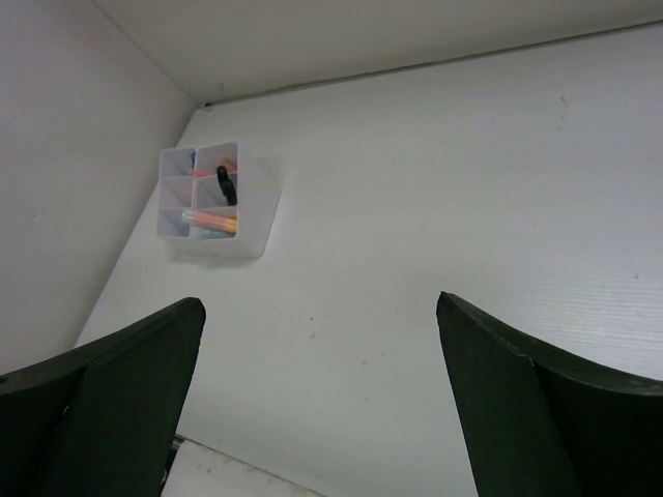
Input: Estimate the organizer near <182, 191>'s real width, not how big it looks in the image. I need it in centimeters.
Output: 22.5 cm.
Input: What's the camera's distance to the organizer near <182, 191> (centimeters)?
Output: 75.3 cm.
